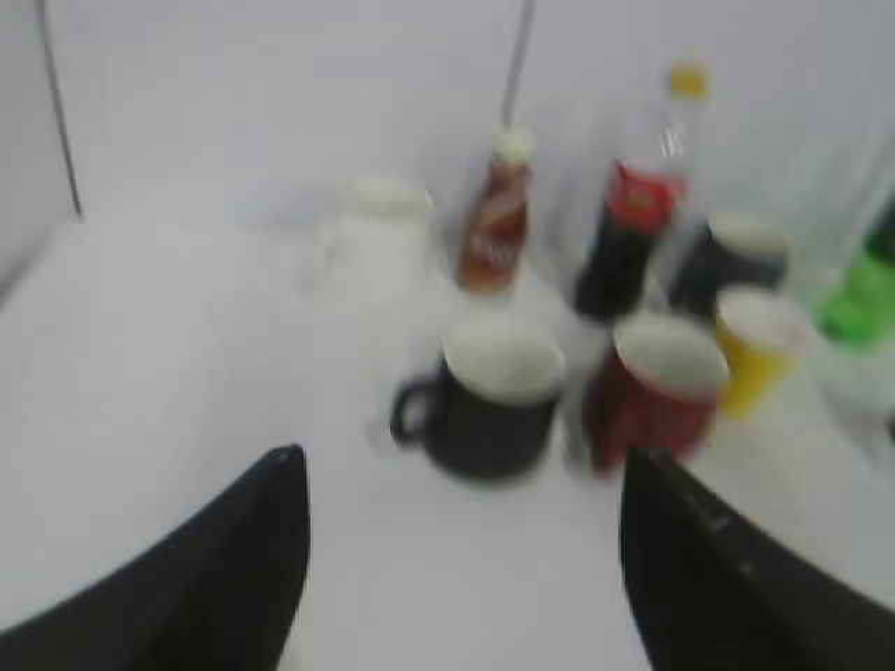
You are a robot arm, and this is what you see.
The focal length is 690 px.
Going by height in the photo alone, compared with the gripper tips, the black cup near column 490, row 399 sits higher.
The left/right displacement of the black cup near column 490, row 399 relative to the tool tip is 2 centimetres to the right.
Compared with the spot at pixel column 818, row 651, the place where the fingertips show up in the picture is higher.
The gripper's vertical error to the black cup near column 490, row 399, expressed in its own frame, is 12 centimetres down.
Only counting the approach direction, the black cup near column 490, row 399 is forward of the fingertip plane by 26 centimetres.
